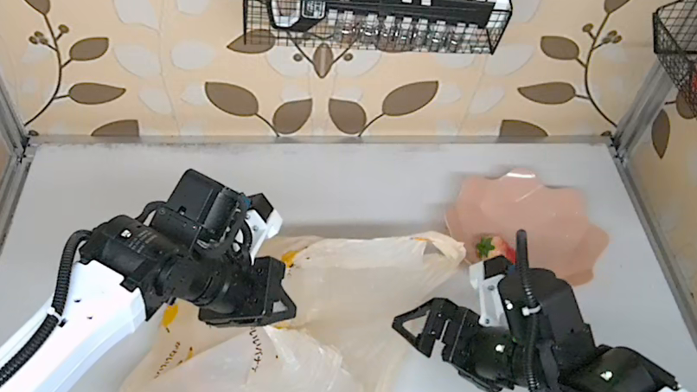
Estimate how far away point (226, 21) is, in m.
0.86
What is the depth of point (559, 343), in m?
0.60
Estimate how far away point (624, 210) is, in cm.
112.5
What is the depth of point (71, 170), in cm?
120.9
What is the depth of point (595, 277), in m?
0.96
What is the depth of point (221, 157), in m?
1.22
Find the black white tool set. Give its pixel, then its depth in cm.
(356, 6), 85.4 cm
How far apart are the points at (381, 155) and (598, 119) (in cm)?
42.4
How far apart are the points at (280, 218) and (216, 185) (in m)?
0.15
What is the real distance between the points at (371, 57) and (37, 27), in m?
0.57
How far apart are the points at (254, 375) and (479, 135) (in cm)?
74.7
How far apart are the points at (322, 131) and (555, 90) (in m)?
0.44
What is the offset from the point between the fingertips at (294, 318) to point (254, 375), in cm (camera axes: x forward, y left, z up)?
0.1, 4.7, -6.6
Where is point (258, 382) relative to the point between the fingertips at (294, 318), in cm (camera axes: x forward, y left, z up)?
0.5, 4.3, -7.6
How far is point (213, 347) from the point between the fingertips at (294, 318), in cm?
11.0
